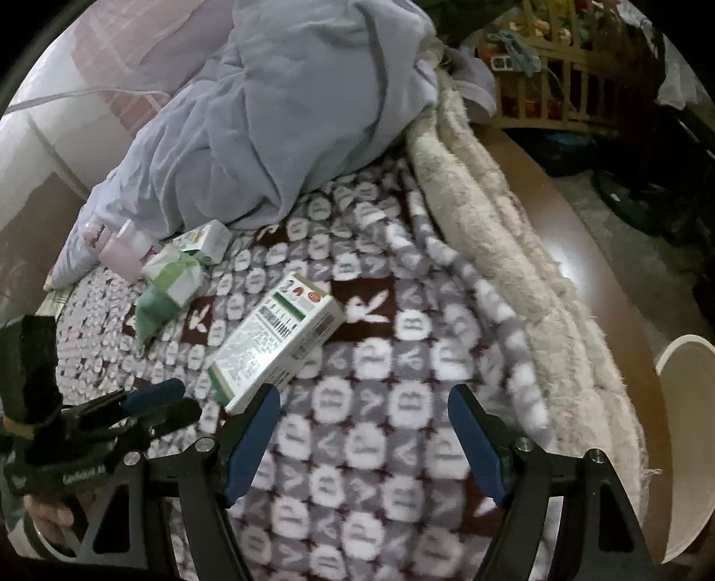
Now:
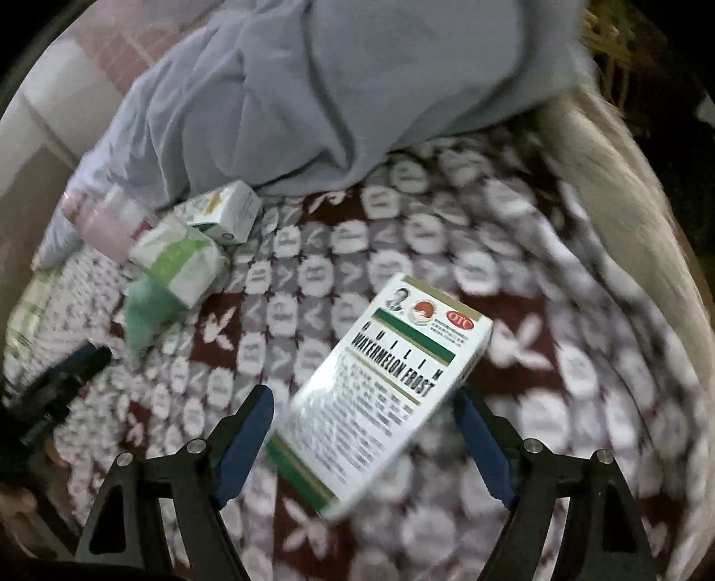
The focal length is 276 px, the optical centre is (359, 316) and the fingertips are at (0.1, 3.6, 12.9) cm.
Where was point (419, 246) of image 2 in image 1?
[315, 255]
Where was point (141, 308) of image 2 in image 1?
[148, 310]
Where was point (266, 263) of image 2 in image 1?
[230, 275]
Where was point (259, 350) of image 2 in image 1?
[221, 330]
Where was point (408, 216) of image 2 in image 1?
[311, 237]
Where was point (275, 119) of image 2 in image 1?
[232, 177]
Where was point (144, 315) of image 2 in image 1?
[150, 315]
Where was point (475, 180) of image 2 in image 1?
[350, 205]
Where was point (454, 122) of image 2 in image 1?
[345, 164]
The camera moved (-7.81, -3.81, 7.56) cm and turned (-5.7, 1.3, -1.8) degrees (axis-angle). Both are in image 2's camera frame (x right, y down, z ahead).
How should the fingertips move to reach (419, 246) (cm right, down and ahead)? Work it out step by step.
In image 1: (315, 255)
Lens distortion: small
Corrected for the turn = (315, 255) rotated by (5.7, -1.3, 1.8) degrees = (310, 224)
Parallax in x = 310 - 419 = -109 px
Pixels from centre = 310 - 359 = -49 px
Depth = (focal length * move right - pixels from centre * move ahead) / parallax = (276 * (-7.81) - (-49) * 7.56) / (-109) = (-2155.56 - (-370.44)) / (-109) = -1785.12 / (-109) = 16.4 cm
Right of the camera: about 3.7 cm
Down from the camera: about -4.4 cm
Offset = (right, down, depth) - fingertips = (3.7, -4.4, 16.4) - (0.1, 3.6, 12.9) = (3.6, -8.0, 3.5) cm
Between the fingers? no
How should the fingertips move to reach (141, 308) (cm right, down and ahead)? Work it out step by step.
In image 1: (148, 310)
Lens distortion: too large to triangulate
Depth by eye: about 18.6 cm
Right of the camera: about -19.1 cm
Down from the camera: about -0.8 cm
Offset = (right, down, depth) - fingertips = (-19.1, -0.8, 18.6) - (0.1, 3.6, 12.9) = (-19.2, -4.4, 5.7) cm
Between the fingers? no
